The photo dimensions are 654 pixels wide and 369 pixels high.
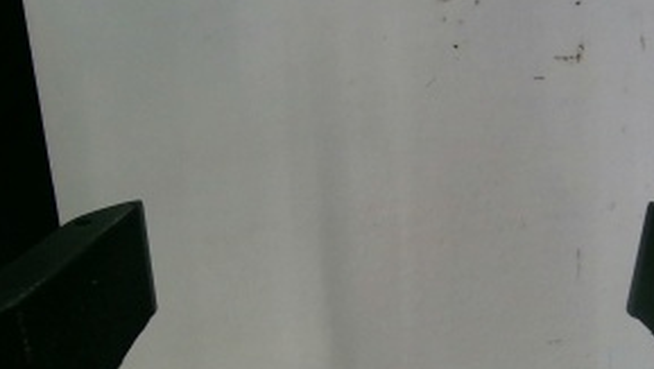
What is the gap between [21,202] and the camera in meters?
0.295

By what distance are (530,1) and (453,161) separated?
3.15 inches

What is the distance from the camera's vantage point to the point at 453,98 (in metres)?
0.222

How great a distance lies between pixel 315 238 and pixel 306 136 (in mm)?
47

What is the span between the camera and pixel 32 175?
292mm

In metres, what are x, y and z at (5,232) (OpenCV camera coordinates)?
(-0.191, 0.028, 0.297)

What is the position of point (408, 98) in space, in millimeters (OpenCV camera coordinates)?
(37, -39, 222)

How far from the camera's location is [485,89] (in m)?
0.222

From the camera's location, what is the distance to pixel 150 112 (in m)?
0.221

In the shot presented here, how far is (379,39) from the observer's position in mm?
219

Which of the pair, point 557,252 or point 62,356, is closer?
point 62,356

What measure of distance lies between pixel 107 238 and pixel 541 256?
20.3 centimetres

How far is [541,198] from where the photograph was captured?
0.226 metres

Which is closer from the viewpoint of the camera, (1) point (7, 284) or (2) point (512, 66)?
(1) point (7, 284)

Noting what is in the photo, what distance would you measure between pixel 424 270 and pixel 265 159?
3.52 inches

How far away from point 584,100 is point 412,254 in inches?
4.19

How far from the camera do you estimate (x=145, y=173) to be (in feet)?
0.733

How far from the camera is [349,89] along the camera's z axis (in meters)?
0.221

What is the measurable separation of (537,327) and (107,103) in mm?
224

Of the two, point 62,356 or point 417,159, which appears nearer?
point 62,356

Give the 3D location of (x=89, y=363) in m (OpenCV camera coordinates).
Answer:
(-0.037, 0.028, 0.076)
